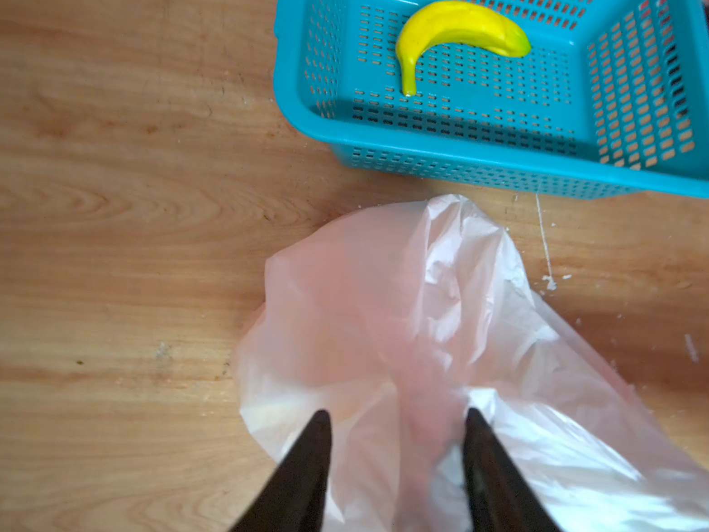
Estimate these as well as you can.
To set a sponge in the same half of the image as the part of the teal perforated plastic basket located at (x=594, y=118), should the robot put it in the right or left half? Answer: right
Is a small rightward camera yaw a good way to centre the teal perforated plastic basket located at (x=594, y=118)? Answer: yes
Which direction, left or right, in the camera's frame, would you tell someone to slide the gripper so it sits level with the banana side to side? Answer: right
